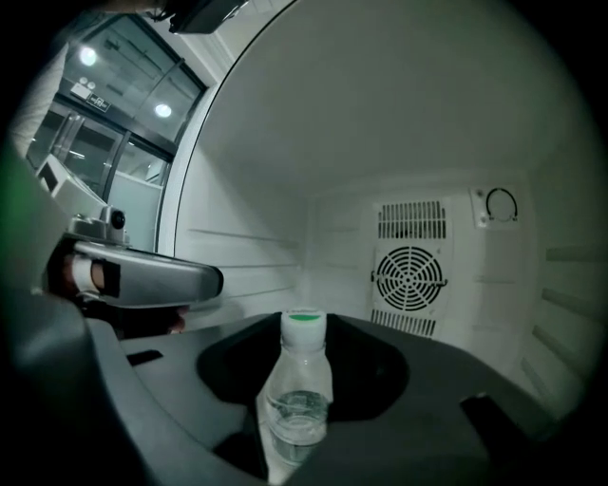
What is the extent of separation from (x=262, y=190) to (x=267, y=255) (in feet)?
0.322

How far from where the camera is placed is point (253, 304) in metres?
0.192

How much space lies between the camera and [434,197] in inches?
5.47

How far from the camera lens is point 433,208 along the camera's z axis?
140 millimetres

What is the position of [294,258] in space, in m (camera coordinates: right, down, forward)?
(-0.021, 0.027, 0.249)

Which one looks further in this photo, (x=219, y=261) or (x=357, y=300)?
(x=357, y=300)

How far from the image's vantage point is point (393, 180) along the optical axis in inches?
6.55

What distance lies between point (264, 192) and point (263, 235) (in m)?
0.065

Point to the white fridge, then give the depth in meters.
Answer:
[427, 172], 0.133 meters

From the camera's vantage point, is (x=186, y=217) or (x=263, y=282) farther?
(x=263, y=282)

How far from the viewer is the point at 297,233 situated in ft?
0.827

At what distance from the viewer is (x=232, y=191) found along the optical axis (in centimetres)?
16.5

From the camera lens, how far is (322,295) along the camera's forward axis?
239 mm

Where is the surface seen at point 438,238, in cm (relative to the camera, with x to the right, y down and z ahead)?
(15.8, -0.6, 13.6)

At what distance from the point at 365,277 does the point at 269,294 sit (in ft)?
0.485

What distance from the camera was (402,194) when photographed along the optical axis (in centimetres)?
16.6

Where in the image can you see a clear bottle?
(299, 400)

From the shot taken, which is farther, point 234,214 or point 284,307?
point 284,307

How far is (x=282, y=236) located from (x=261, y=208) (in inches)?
2.25

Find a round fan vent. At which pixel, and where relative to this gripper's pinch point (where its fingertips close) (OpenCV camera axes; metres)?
[410,276], offset (0.132, -0.013, 0.041)
